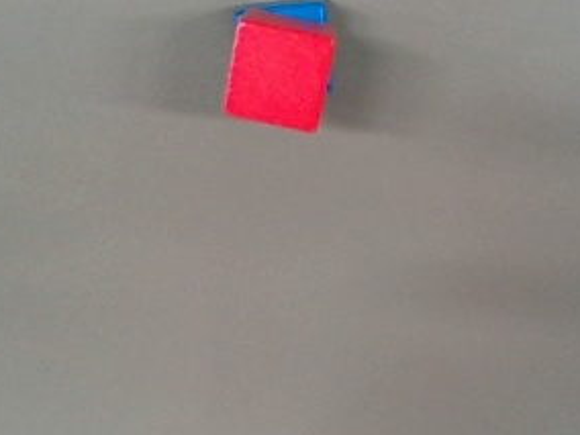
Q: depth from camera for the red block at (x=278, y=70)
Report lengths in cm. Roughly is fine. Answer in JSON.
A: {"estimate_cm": 39}
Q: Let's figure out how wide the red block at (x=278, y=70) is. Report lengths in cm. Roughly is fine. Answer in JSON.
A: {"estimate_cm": 5}
